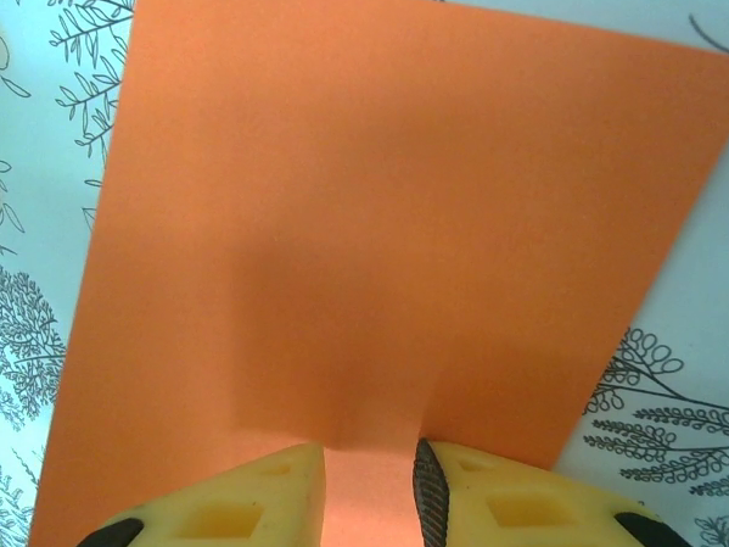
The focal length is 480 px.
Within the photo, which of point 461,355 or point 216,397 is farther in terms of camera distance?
point 216,397

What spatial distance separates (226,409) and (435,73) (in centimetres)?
8.7

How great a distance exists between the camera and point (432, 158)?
74mm

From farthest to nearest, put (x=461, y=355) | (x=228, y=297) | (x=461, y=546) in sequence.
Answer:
(x=228, y=297) > (x=461, y=355) > (x=461, y=546)

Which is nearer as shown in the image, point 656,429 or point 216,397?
point 656,429

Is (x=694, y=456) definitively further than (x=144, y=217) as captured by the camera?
No

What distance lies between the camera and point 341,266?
8.8 cm

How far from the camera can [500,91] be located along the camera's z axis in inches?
2.64

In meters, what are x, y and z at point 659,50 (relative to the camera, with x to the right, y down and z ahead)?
(0.036, -0.027, 0.057)

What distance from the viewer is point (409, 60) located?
72 mm

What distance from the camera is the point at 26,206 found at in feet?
0.44

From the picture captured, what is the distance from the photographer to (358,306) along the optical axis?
0.291ft

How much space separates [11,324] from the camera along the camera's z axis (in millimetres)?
158

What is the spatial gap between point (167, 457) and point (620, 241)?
12.1 cm

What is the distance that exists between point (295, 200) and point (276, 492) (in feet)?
0.16

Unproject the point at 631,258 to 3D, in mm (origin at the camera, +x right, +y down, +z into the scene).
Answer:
(37, -2, 65)

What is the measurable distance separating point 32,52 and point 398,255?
10.4cm

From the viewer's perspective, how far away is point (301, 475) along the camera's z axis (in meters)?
0.07

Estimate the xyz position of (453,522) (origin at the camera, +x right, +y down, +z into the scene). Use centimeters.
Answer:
(1.2, 3.5, 6.5)

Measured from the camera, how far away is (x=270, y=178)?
0.09 m

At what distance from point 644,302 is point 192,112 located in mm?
86

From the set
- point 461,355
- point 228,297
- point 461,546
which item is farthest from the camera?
point 228,297
